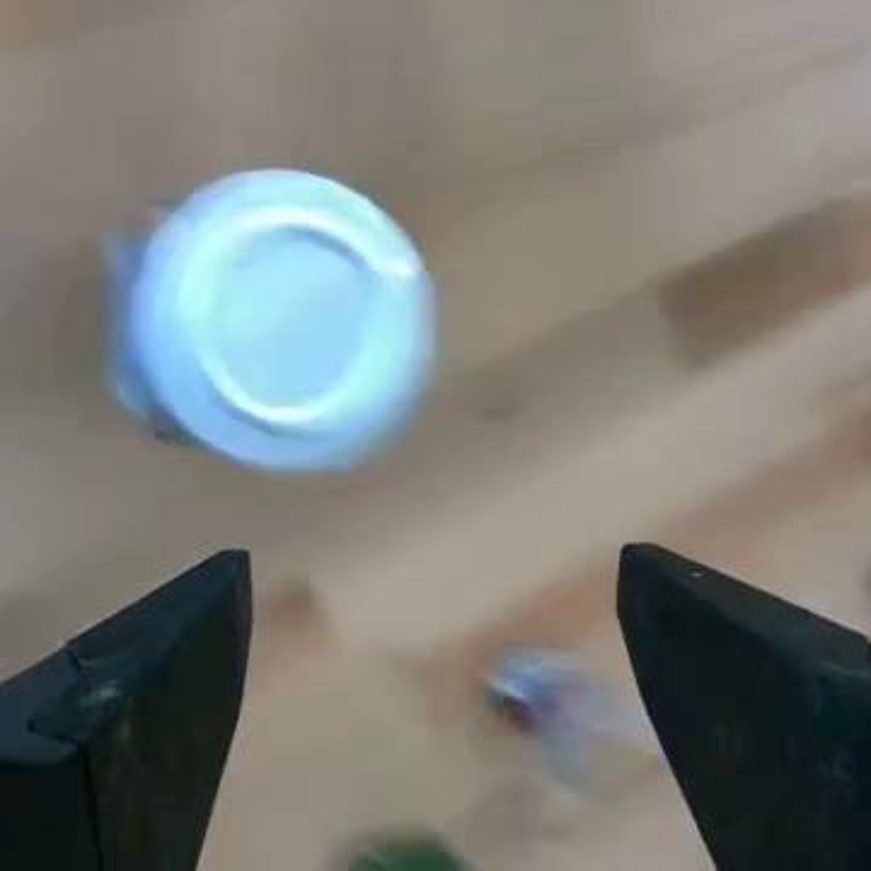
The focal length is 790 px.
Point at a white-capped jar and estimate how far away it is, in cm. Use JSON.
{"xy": [277, 315], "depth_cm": 11.4}
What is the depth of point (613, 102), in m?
0.251
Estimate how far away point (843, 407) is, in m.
0.370
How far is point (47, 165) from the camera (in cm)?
19.7
